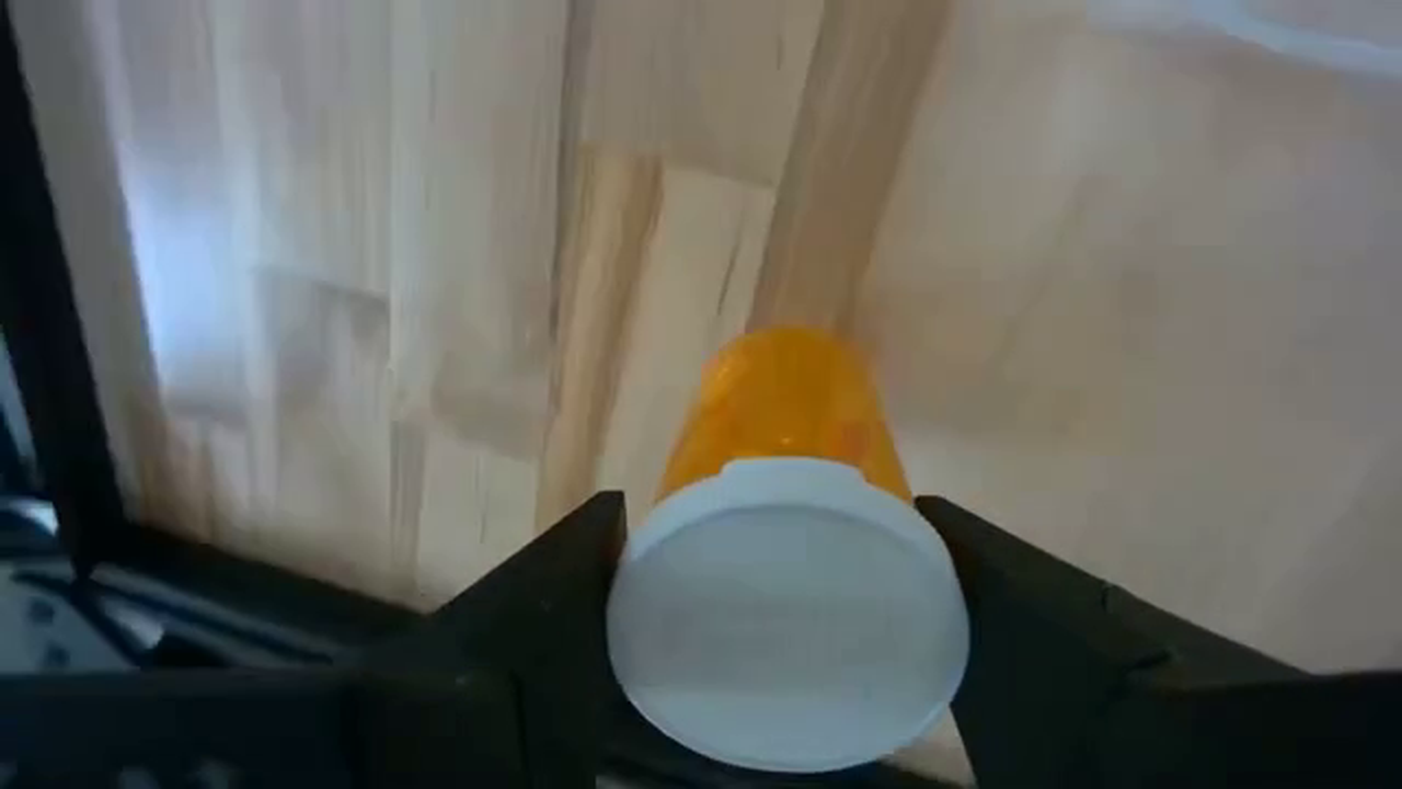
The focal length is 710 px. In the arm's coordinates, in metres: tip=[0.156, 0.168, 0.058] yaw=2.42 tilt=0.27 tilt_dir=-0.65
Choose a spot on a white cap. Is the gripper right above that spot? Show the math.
White cap: at (791, 603)
Going straight down, the gripper lands at: (772, 524)
Error right in the image: about 0.008 m
Error up in the image: about 0.008 m, ignoring height (the point only appears below the landing spot because of the viewpoint)
Image right, in the arm's axes = (cos(yaw), sin(yaw)) = (cos(2.42), sin(2.42)) = (-0.751, 0.661)
Image up, in the arm's axes = (-sin(yaw), cos(yaw)) = (-0.661, -0.751)
Move = error right * image right + error up * image up = 0.008 * (-0.751, 0.661) + 0.008 * (-0.661, -0.751) = (-0.011, -0.001) m
Goal = tip + move = (0.156, 0.168) + (-0.011, -0.001) = (0.145, 0.167) m
Length of the move = sqrt((-0.011)^2 + (-0.001)^2) = 0.011 m
Lined up (within 0.02 m)? 0.011 < 0.02, so yes
